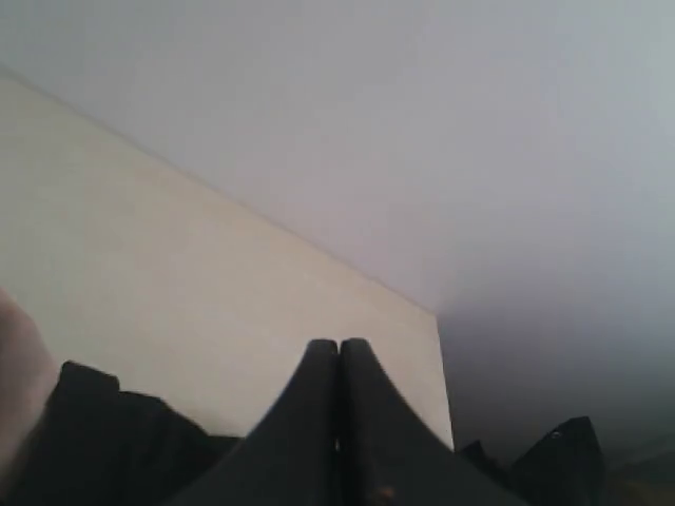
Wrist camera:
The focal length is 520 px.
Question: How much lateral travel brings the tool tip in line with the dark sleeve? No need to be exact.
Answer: 133 millimeters left

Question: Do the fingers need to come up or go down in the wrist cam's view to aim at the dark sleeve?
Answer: down

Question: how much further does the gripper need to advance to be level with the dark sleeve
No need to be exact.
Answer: approximately 152 millimeters

